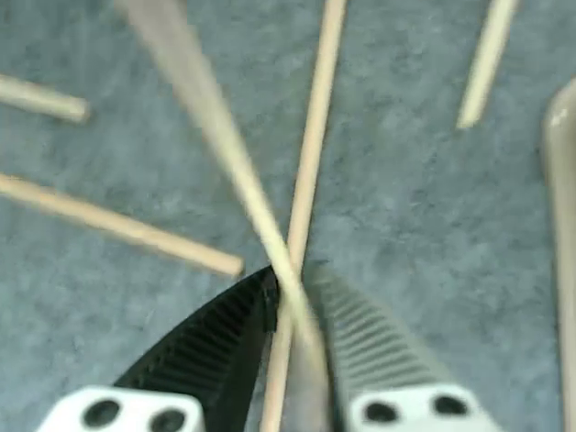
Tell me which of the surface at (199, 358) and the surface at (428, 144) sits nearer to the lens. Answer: surface at (199, 358)
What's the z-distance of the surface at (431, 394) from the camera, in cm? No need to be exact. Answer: 8
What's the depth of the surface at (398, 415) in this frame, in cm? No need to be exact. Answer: 7
